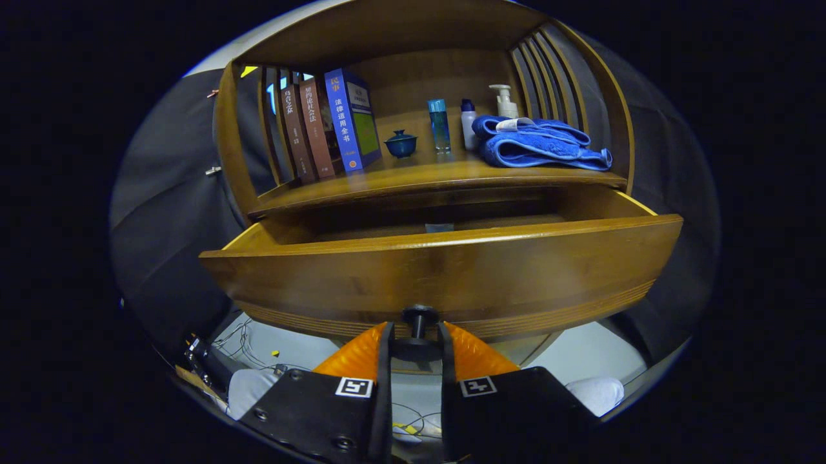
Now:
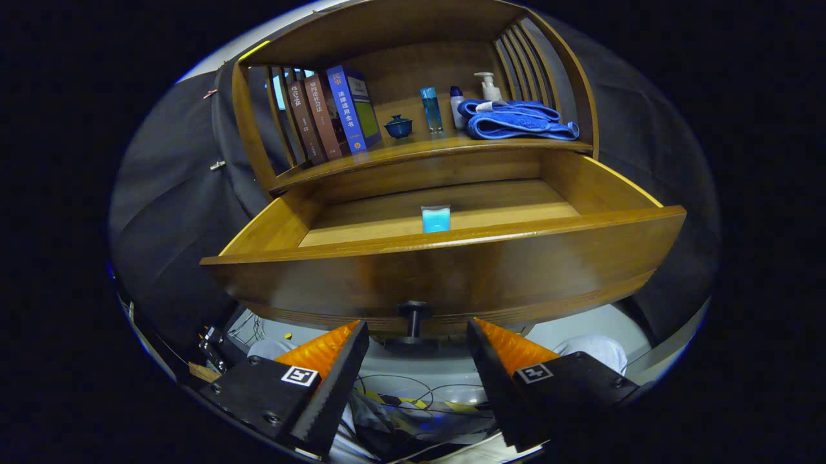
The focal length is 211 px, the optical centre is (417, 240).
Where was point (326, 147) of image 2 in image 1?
[318, 164]
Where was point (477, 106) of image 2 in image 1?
[498, 123]
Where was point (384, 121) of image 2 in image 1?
[386, 137]
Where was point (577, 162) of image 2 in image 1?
[607, 196]
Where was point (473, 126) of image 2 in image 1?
[493, 149]
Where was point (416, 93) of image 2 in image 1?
[423, 106]
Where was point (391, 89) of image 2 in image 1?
[396, 100]
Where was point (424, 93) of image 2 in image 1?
[432, 105]
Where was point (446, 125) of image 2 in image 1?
[454, 144]
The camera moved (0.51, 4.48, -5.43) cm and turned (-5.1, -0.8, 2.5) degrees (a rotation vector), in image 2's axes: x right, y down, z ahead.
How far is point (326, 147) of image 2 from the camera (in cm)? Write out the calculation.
Same point in image 1: (318, 164)
Lens distortion: too large to triangulate
Estimated depth ≈ 41.0 cm
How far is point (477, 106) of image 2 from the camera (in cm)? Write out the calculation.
Same point in image 1: (498, 123)
Lens distortion: too large to triangulate
Estimated depth ≈ 25.3 cm
